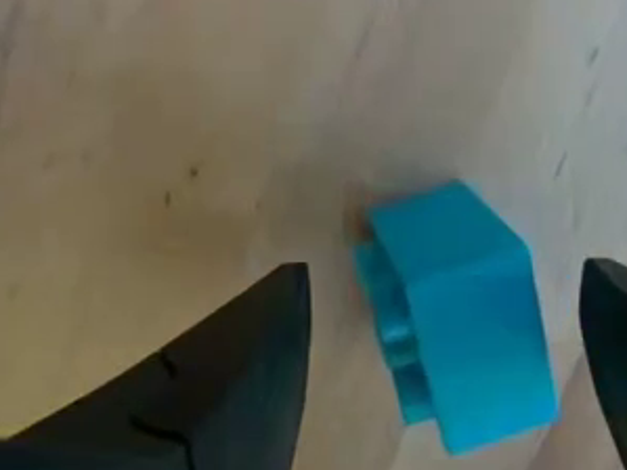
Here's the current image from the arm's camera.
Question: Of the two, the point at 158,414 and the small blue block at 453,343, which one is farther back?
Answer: the small blue block at 453,343

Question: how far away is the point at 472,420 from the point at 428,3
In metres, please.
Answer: roughly 0.07 meters

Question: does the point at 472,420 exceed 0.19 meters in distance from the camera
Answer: no

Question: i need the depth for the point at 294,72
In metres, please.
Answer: roughly 0.12 meters

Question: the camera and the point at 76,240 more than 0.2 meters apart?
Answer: no

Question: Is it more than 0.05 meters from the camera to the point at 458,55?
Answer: yes

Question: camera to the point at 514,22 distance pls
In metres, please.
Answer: roughly 0.12 meters

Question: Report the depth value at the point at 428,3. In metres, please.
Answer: roughly 0.11 meters

